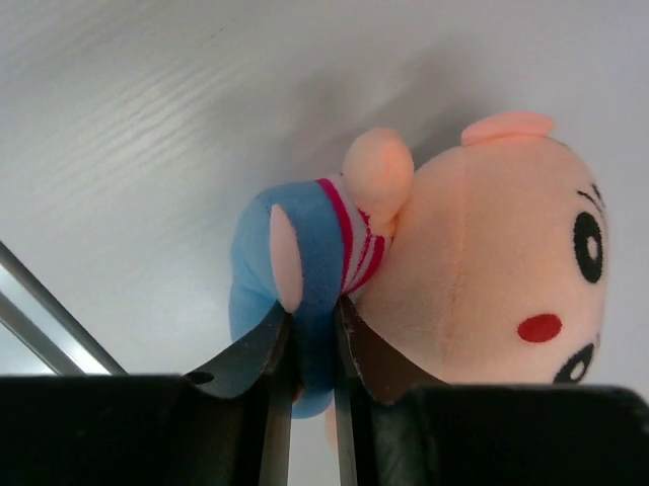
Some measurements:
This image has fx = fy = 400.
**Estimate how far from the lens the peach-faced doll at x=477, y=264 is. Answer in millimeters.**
It's about 133 mm away.

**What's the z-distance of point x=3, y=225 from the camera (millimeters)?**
169 mm from the camera.

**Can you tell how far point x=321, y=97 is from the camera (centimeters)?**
Looks like 18.4 cm.

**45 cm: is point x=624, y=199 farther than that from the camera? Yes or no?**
No

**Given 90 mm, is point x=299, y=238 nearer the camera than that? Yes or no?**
No

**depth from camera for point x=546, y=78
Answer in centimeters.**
It's about 20.6 cm away.

